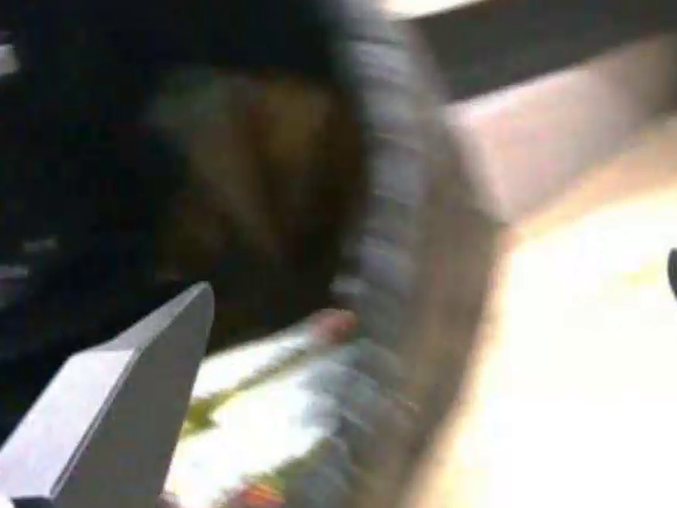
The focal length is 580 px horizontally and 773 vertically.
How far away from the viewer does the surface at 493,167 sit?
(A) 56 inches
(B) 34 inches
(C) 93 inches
(B)
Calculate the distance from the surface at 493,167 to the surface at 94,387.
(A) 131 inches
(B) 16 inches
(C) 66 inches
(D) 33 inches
(D)
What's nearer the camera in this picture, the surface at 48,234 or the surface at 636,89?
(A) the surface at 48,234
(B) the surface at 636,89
(A)
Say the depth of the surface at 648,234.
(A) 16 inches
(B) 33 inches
(B)
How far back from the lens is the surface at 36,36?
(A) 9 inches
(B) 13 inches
(B)
